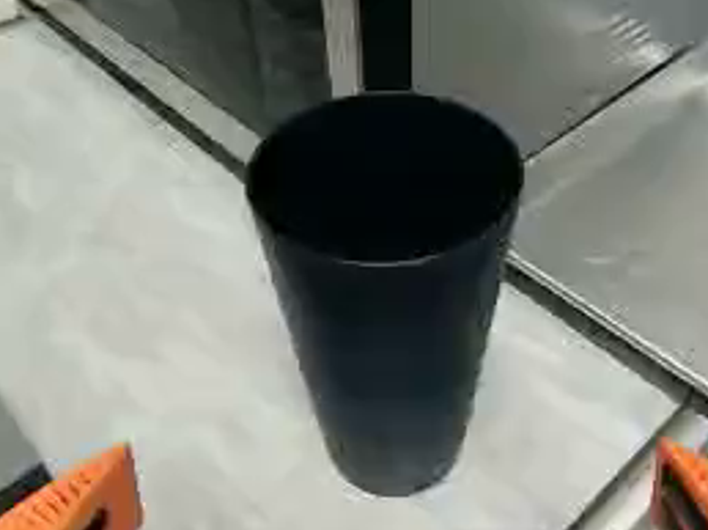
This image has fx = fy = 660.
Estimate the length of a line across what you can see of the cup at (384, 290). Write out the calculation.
Physical span ≈ 7.8 cm
Endpoints: (266, 263), (491, 316)
Span in pixels = √((491 − 266)² + (316 − 263)²) = 231 px
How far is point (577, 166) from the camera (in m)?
0.459
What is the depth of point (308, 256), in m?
0.189
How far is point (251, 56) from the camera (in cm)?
34.6
